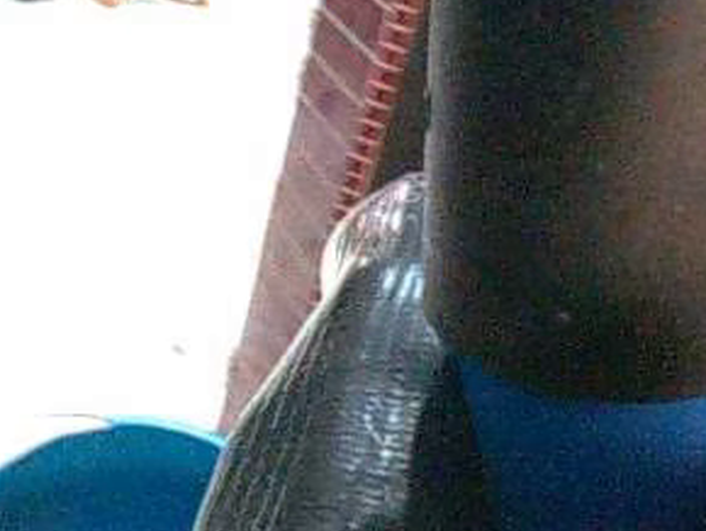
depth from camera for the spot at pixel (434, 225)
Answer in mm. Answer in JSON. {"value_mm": 61}
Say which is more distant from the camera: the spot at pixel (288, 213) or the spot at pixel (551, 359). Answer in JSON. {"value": "spot at pixel (288, 213)"}
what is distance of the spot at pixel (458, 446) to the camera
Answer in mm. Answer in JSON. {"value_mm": 62}
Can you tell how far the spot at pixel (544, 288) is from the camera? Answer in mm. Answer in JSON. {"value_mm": 55}
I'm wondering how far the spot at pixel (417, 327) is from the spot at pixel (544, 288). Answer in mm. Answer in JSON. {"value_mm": 13}
